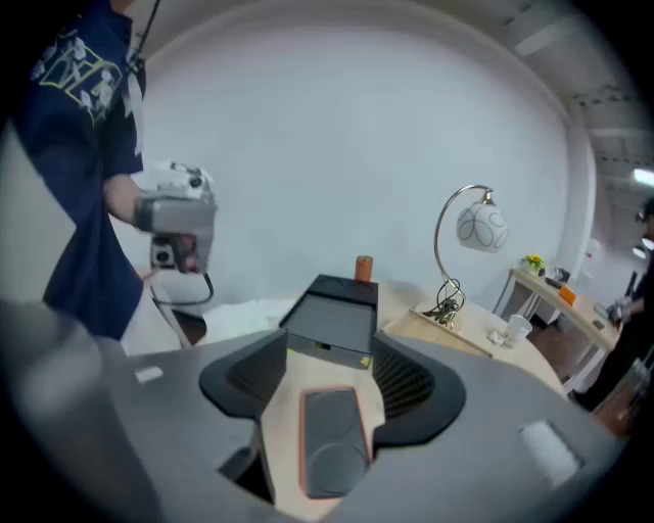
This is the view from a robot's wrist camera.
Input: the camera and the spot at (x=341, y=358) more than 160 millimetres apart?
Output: yes
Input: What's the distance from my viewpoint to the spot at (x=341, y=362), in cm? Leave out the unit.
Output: 29.1
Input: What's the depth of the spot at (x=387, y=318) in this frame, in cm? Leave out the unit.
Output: 46.0
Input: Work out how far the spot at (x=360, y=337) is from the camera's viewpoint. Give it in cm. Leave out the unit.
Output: 30.5
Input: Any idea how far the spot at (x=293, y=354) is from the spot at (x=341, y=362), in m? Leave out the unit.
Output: 0.109
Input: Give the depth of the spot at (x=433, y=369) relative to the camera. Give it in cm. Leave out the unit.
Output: 5.1
